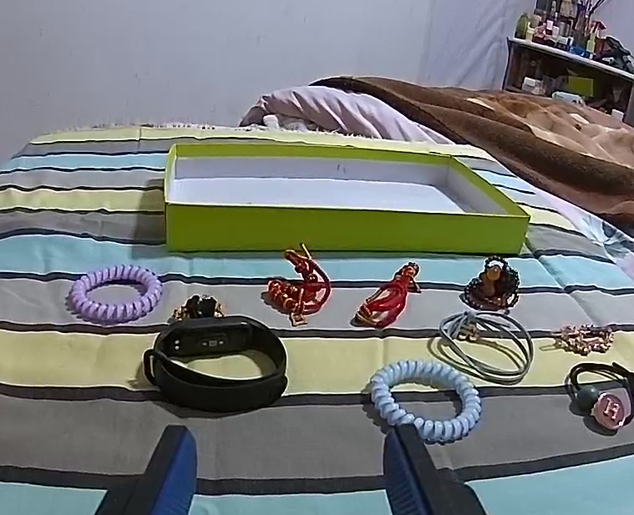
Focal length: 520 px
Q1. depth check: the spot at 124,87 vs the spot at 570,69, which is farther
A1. The spot at 570,69.

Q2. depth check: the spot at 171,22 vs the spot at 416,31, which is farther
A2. The spot at 416,31.

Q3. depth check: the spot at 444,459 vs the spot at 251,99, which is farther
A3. The spot at 251,99.

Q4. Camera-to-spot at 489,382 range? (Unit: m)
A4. 0.25m.

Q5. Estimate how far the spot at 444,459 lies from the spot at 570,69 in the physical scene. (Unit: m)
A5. 2.71m.

